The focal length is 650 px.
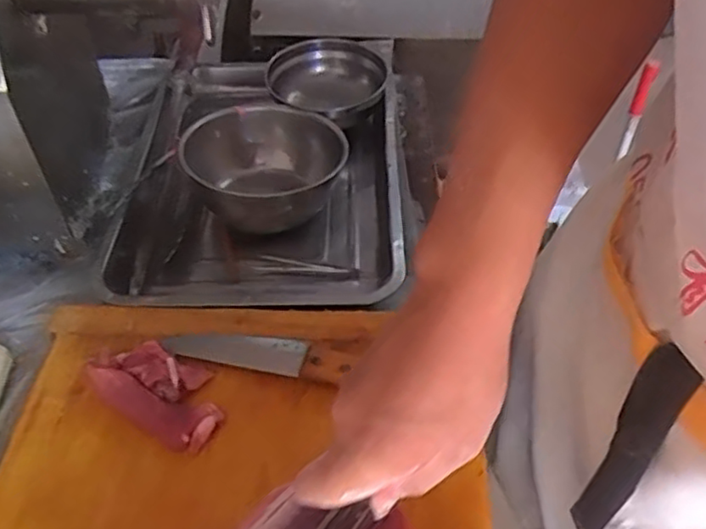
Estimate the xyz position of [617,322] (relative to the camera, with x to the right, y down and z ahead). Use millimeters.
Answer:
(187, 41, 458)

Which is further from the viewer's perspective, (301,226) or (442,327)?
(301,226)

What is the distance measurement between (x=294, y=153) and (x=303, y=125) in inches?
1.21

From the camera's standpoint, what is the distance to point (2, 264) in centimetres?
63.6

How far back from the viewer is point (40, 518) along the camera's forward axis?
448mm

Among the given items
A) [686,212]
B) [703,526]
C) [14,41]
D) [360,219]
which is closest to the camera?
[686,212]

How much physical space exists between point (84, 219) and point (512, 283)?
50.7cm

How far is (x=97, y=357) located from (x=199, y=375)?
8.6 centimetres

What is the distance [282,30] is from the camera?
95.7 centimetres

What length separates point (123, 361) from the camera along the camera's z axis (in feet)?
1.695

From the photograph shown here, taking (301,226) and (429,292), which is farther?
(301,226)

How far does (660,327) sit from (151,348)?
0.367 metres

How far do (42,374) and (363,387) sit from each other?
320 mm

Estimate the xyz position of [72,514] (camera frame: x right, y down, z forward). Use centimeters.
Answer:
(-19.6, 17.4, 45.1)

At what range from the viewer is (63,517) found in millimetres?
449

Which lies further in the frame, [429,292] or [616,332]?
[616,332]

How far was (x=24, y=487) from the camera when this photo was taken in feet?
1.523

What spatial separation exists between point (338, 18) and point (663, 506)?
79.5cm

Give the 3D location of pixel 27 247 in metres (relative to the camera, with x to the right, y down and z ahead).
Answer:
(-0.322, -0.017, 0.640)

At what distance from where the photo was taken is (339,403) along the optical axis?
337 millimetres

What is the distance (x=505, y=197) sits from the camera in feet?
1.056

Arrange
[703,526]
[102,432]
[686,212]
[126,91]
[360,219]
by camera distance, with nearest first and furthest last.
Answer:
1. [686,212]
2. [703,526]
3. [102,432]
4. [360,219]
5. [126,91]

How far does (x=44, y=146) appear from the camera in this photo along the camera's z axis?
81.9cm
